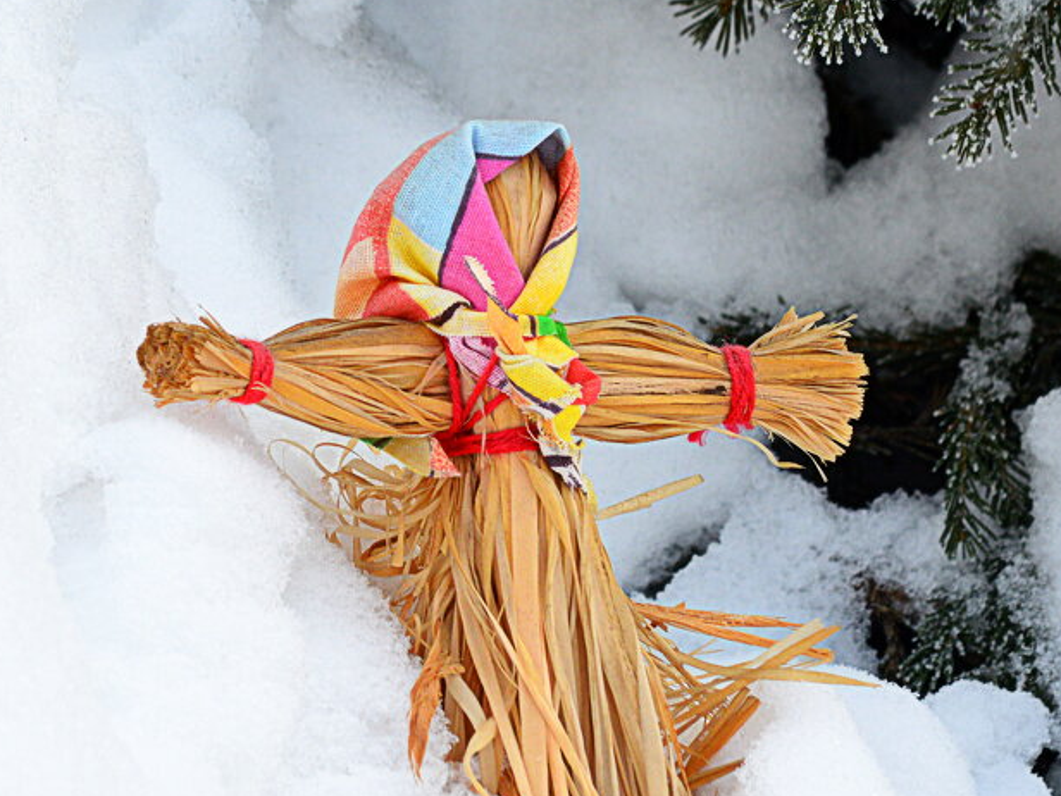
The camera is separated from the straw arm by 58.8 cm.
The straight-line distance between the surface at column 229, row 657 and the colorful headscarf at pixel column 477, row 269 is 12.0 cm.
The colorful headscarf has a depth from the camera of 56.2 cm.
From the lens, the straw effigy figure is about 56.6 cm away.
The surface at column 1054, row 503 lies at roughly 73.6 cm from the camera.
